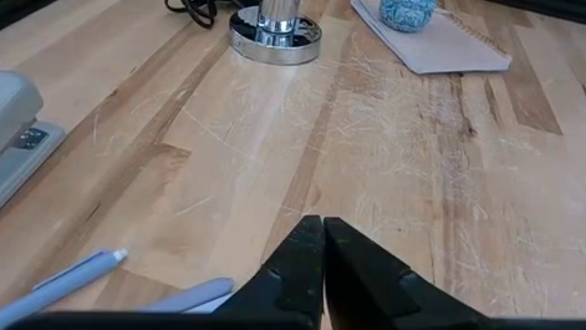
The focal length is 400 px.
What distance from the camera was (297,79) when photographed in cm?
38.4

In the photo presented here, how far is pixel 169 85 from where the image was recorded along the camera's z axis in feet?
1.12

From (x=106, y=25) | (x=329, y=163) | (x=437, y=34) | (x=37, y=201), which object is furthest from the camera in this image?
(x=437, y=34)

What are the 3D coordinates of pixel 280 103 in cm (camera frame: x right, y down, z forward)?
(-1.1, -5.3, 35.0)

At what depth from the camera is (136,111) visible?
12.20 inches

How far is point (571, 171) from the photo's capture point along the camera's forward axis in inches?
13.91

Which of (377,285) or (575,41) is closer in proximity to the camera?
(377,285)

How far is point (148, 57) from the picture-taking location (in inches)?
14.47

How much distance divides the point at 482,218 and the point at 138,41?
34.0 cm

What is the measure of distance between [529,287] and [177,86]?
298 mm

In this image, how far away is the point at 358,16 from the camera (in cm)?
52.0

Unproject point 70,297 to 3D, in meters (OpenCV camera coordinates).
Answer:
(-0.113, 0.067, 0.198)

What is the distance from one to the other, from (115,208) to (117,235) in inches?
0.82

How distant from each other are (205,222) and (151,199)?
0.127 feet

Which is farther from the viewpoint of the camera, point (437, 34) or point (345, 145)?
point (437, 34)

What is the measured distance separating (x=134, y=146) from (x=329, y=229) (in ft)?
0.74

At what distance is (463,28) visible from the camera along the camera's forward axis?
54.6 centimetres

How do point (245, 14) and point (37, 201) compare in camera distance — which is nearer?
point (37, 201)

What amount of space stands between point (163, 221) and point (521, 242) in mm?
239

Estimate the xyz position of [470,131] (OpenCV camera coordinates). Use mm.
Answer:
(160, -30, 370)

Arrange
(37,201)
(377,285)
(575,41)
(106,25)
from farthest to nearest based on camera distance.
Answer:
(575,41) → (106,25) → (37,201) → (377,285)

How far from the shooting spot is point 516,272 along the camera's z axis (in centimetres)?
26.2

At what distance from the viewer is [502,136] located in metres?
0.37
